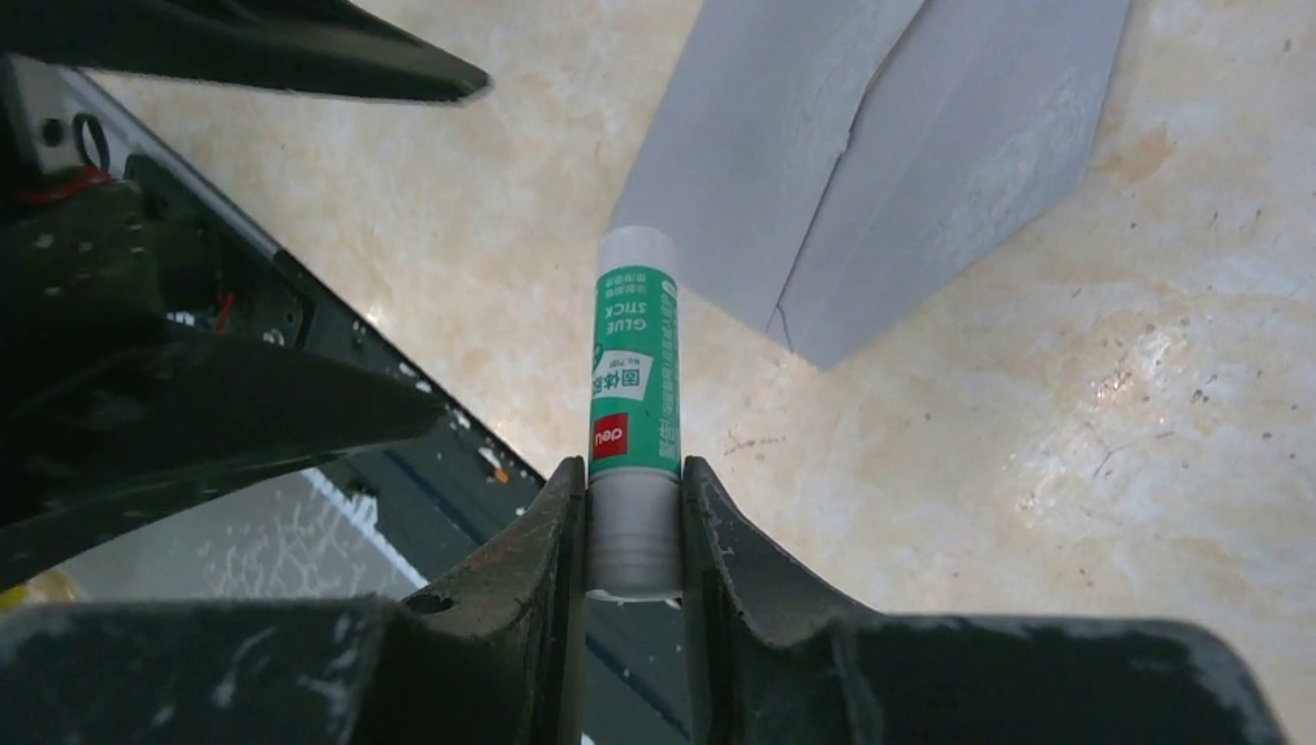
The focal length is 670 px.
[request] will need to grip the white glue stick at pixel [637, 368], how wide is it
I need it in mm. Digits only.
[reply] 18
[request] What's the overall length of the white glue stick at pixel [637, 368], in mm? Digits only.
[reply] 83
[request] Tell me the distance from the camera to the white glue stick at pixel [637, 368]. I need it in mm. Digits only.
[reply] 140
